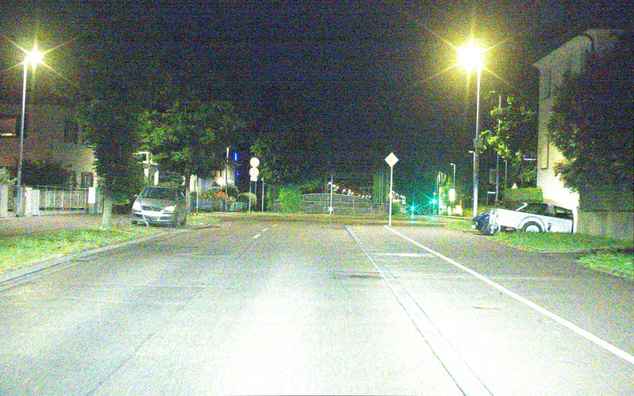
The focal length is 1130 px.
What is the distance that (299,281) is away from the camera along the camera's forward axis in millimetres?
18210

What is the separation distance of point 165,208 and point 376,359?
30.5 metres

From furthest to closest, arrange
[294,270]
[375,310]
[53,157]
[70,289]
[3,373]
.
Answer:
[53,157], [294,270], [70,289], [375,310], [3,373]

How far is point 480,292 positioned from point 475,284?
57.2 inches

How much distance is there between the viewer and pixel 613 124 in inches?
1070

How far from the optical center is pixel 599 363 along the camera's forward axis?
32.4 ft

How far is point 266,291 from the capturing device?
16.4 metres

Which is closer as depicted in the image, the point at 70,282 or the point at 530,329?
the point at 530,329

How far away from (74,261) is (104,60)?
999 cm

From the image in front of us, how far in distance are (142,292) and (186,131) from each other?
105 feet

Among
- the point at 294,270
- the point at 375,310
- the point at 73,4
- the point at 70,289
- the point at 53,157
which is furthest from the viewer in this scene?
the point at 53,157

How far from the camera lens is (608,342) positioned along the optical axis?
1129 cm

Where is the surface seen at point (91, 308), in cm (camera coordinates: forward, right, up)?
(1379, -271, -138)

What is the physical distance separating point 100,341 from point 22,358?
1.33 m

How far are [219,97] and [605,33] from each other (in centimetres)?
1768

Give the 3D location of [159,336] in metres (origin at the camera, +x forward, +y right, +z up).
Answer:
(11.55, -1.59, -1.44)

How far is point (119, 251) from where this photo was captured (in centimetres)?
2459

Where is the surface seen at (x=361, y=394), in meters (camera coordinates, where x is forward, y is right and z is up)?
(8.68, 0.36, -1.53)

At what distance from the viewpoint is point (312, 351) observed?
1063 centimetres

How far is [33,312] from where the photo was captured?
1320cm

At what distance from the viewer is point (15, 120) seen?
63280 mm

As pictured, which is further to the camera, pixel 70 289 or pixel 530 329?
pixel 70 289

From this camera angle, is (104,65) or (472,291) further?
(104,65)
